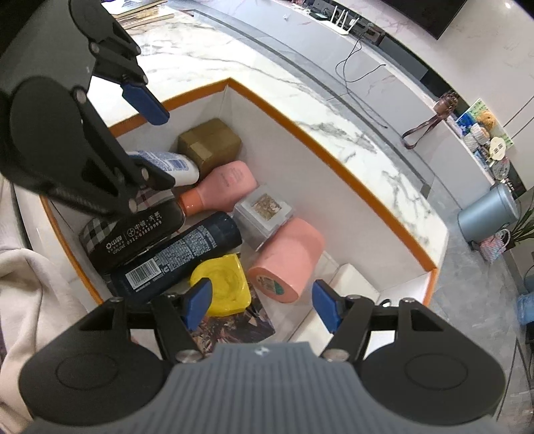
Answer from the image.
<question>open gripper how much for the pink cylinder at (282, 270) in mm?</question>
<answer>52 millimetres.</answer>
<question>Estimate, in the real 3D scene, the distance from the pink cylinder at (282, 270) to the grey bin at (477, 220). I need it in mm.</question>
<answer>1537 millimetres.</answer>
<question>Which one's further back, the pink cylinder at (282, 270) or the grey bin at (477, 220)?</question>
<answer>The grey bin.</answer>
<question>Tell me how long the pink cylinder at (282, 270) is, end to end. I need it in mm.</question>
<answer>84 millimetres.</answer>
